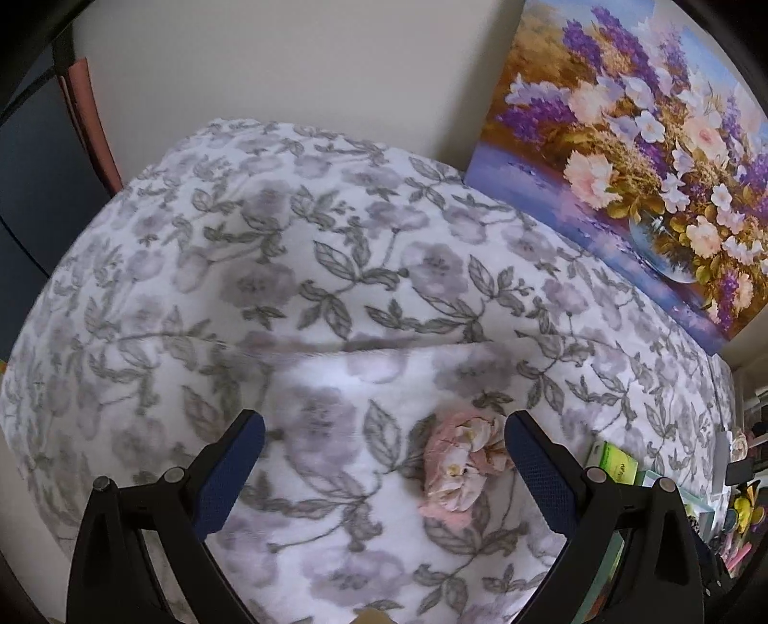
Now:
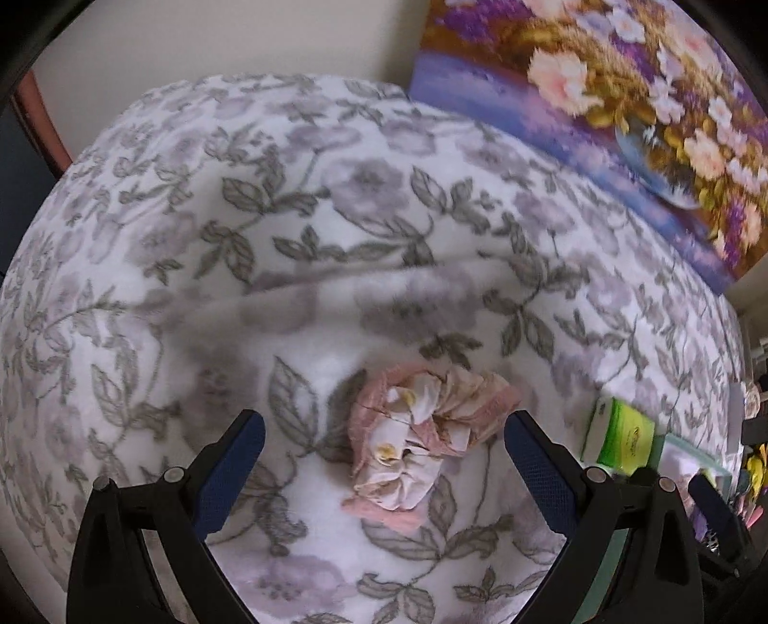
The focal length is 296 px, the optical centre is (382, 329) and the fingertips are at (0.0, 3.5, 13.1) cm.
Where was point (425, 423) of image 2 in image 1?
[479, 451]
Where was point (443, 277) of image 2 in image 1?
[492, 350]
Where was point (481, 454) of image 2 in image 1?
[509, 477]
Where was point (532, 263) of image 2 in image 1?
[553, 341]
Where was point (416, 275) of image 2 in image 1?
[475, 348]
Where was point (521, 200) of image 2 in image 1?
[548, 286]
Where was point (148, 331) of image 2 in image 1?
[256, 368]
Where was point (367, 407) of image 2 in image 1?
[441, 439]
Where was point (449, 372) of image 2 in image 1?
[495, 418]
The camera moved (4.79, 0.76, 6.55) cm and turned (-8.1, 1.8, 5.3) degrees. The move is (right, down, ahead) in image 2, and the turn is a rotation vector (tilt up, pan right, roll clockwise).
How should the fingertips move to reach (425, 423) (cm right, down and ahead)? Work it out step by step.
In image 1: (479, 451)
Lens distortion: too large to triangulate
Estimated depth ≈ 13.3 cm
Right of the camera ≈ 2.0 cm
Down from the camera ≈ 4.4 cm
From the fingertips = (right, down, depth) − fingertips = (2.0, 4.4, 13.3) − (0.0, 3.5, 13.1) = (2.0, 0.9, 0.2) cm
Would the fingertips close on that exact spot? maybe
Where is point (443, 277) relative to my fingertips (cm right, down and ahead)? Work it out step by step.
In image 1: (492, 350)
Lens distortion: too large to triangulate
Estimated depth ≈ 17.1 cm
Right of the camera = (x − centre x) × depth ÷ focal length = (443 − 382) × 17.1 ÷ 296 = 3.5 cm
Down from the camera = (y − centre y) × depth ÷ focal length = (277 − 329) × 17.1 ÷ 296 = -3.0 cm
From the fingertips = (right, down, depth) − fingertips = (3.5, -3.0, 17.1) − (0.0, 3.5, 13.1) = (3.5, -6.5, 4.0) cm
Would the fingertips close on that exact spot? no
